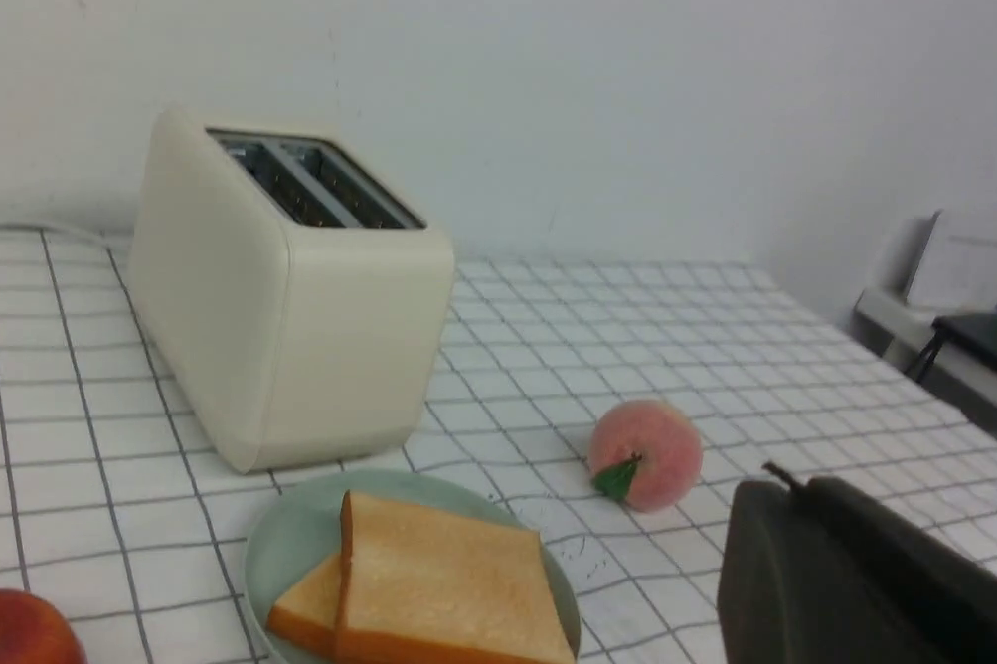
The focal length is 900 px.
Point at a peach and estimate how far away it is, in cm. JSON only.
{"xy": [646, 441], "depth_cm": 59.8}
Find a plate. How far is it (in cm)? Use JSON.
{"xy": [292, 541], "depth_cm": 50.5}
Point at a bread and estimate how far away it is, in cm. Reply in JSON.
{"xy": [447, 602], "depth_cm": 43.4}
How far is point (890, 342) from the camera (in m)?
1.192
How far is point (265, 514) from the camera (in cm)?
49.5
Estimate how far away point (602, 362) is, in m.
0.817
